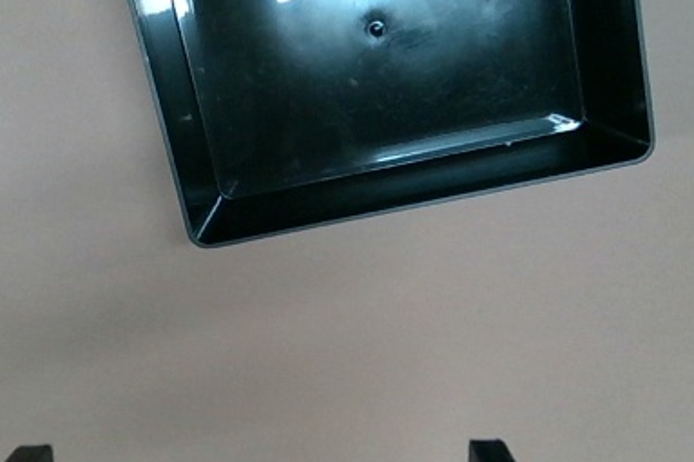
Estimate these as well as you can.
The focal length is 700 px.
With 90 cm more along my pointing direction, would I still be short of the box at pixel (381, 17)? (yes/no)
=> No.
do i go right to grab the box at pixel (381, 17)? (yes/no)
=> Yes.
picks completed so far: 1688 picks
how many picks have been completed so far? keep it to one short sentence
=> 1688 picks have been completed so far.
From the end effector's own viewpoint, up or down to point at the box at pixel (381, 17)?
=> up
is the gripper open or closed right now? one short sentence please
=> the gripper is open.
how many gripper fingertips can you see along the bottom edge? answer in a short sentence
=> there are two of them.
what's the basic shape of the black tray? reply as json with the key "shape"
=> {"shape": "rectangle"}
